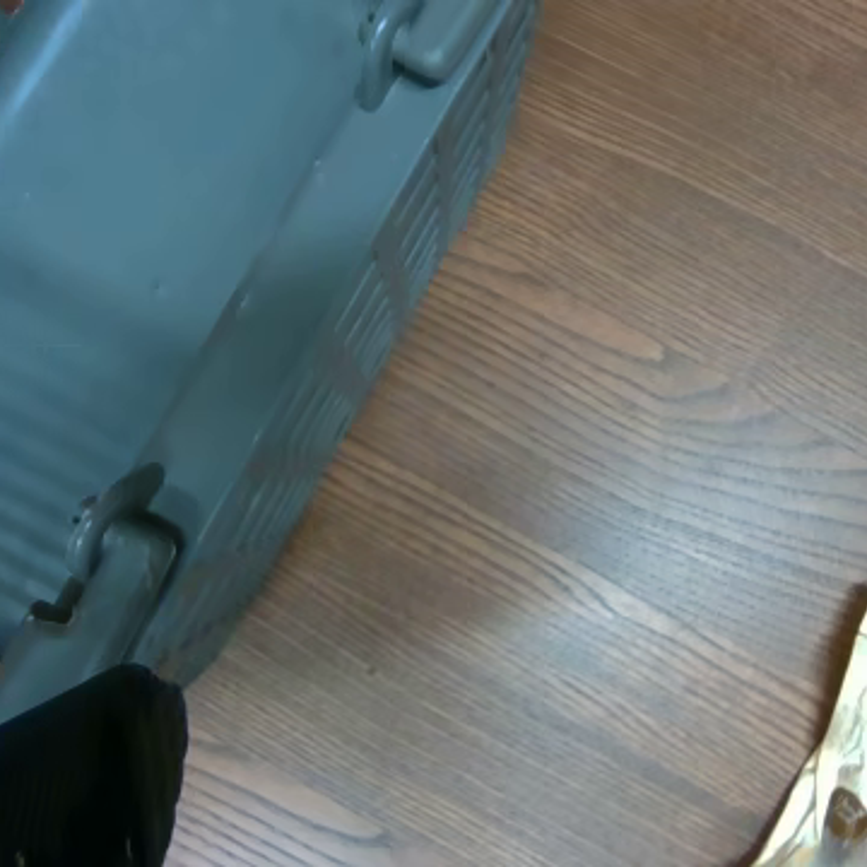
From the end effector fingertips to the grey perforated plastic basket at (124, 196) it is 0.41 m.
